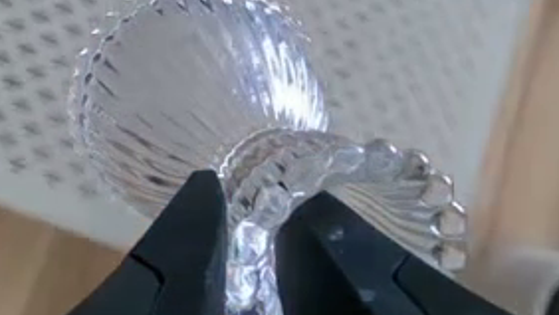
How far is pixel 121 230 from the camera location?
0.932 feet

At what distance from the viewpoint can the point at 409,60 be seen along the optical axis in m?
0.339

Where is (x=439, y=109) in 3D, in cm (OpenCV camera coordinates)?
(8.1, -2.5, 34.4)

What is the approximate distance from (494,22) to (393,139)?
92mm

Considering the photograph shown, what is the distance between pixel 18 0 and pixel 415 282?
24.9 centimetres

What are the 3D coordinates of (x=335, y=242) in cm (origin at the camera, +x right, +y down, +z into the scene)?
(0.6, 1.0, 8.1)

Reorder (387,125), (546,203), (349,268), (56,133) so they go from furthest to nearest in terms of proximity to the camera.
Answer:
1. (546,203)
2. (387,125)
3. (56,133)
4. (349,268)

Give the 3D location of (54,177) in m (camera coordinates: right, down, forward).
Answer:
(-0.098, 0.009, 0.273)

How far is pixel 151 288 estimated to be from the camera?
0.067 metres

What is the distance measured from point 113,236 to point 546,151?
406 millimetres

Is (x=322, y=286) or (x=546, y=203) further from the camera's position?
(x=546, y=203)

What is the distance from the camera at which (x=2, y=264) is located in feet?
1.333

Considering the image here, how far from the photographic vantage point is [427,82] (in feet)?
1.125

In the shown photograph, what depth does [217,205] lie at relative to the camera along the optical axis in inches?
3.59

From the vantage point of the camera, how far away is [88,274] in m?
0.426

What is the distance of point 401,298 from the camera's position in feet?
0.225

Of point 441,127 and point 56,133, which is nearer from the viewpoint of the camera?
point 56,133

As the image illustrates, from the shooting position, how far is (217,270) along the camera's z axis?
74 mm

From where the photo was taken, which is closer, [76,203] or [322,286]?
[322,286]

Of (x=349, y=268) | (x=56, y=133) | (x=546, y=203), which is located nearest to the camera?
(x=349, y=268)

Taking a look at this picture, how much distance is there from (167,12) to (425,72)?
21.1 centimetres

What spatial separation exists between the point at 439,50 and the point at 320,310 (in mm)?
288

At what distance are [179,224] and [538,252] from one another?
488 millimetres
